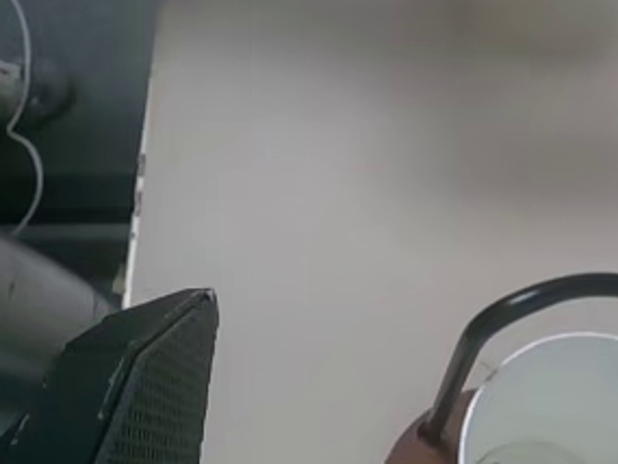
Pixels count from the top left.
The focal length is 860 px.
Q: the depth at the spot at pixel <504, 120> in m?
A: 0.377 meters
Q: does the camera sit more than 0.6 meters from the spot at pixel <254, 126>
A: No
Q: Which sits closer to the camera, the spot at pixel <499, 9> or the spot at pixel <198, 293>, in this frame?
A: The spot at pixel <198, 293>
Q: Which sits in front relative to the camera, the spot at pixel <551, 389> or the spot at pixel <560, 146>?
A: The spot at pixel <551, 389>
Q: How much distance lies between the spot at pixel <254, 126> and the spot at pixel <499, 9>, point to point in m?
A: 0.133 meters
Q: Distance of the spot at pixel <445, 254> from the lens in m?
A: 0.346 meters
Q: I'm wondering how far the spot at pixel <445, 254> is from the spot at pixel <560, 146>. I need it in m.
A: 0.076 meters
